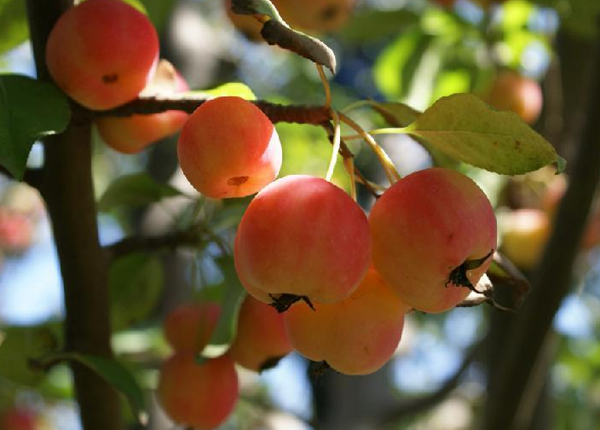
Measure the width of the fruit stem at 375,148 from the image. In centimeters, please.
0.2
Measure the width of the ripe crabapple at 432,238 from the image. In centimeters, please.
3.5
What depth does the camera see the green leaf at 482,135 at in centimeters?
30.8
